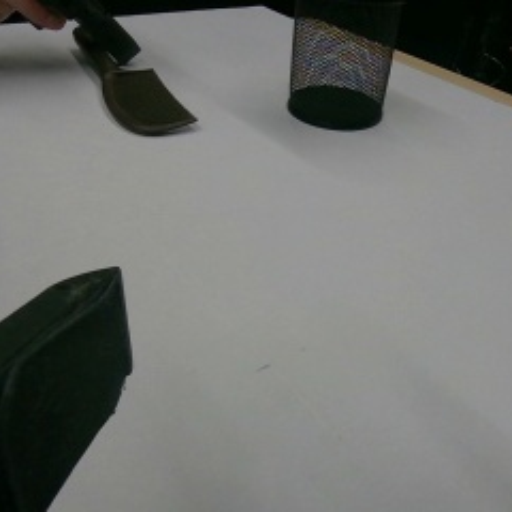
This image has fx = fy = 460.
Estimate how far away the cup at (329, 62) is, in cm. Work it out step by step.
Real span ≈ 7.4 cm
Edges: (293, 60), (389, 66)
Span in the image = √((389 - 293)² + (66 - 60)²) = 96 px
Depth = focal length × real span / span in the image = 460 × 7.4 / 96 = 35.5 cm
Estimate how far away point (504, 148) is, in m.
0.37
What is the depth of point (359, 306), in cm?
22.0
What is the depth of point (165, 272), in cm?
22.6
